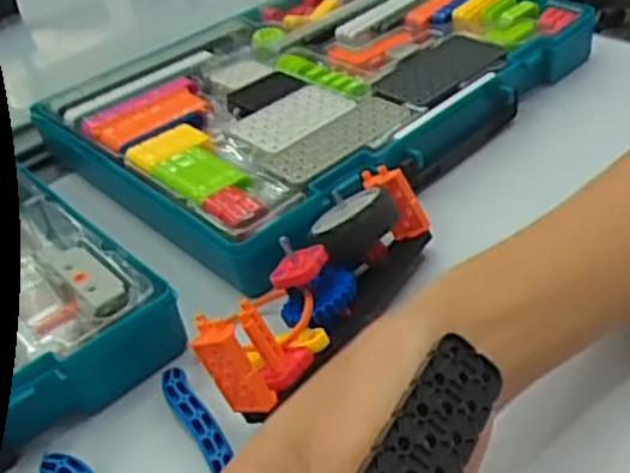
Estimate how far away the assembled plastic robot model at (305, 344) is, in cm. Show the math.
Opposite edges: (214, 382), (418, 199)
Real size: about 13.8 cm
Size in the image = sqrt((418 - 214)^2 + (382 - 199)^2) = 274 px
Focal length: about 730 px
Distance from the camera = focal length * real size / size in the image = 730 * 13.8 / 274 = 36.8 cm
